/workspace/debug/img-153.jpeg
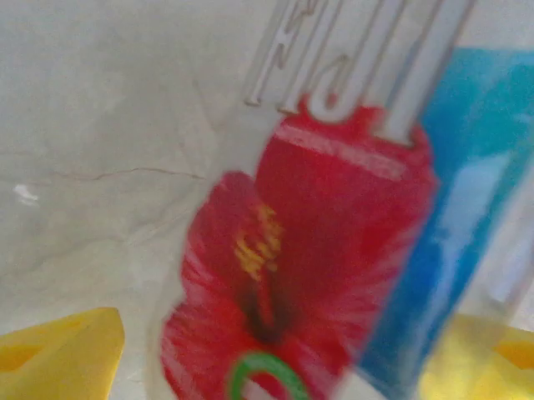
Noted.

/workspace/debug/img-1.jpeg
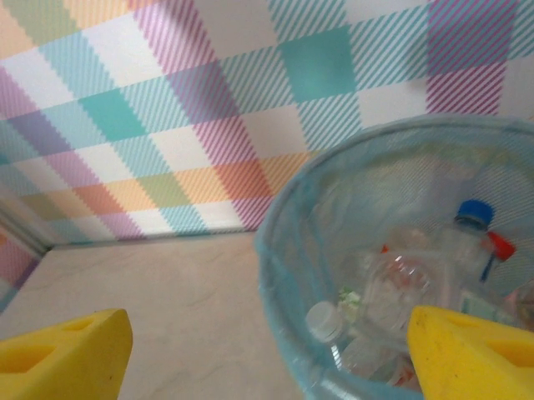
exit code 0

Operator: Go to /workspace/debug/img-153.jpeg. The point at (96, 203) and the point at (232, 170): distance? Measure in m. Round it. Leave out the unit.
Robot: 0.04
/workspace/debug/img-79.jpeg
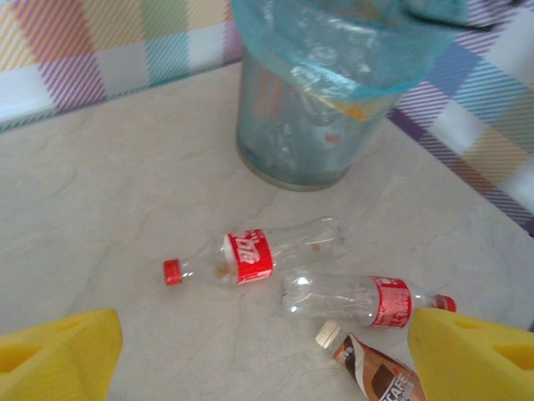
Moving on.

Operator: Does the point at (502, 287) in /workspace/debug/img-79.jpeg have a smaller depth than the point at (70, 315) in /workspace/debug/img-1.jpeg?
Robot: yes
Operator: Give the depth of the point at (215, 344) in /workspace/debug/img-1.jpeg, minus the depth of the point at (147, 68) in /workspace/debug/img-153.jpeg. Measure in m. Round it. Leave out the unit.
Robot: 0.45
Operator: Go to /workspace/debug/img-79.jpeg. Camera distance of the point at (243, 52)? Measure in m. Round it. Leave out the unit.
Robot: 0.42
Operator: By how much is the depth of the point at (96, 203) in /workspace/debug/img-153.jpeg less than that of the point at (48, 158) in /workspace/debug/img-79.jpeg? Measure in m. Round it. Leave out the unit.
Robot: 0.40
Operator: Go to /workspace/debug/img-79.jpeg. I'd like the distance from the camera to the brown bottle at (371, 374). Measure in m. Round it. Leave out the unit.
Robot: 0.35
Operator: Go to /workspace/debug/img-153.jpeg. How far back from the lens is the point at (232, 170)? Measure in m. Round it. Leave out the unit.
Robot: 0.09
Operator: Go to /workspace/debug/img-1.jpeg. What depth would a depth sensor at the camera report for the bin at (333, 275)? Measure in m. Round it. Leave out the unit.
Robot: 0.36
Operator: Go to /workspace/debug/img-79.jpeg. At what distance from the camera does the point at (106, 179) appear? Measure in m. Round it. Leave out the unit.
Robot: 0.49
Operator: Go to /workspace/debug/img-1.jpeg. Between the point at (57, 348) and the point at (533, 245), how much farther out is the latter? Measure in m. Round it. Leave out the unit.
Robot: 0.23
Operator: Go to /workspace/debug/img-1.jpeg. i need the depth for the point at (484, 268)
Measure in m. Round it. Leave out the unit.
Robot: 0.32
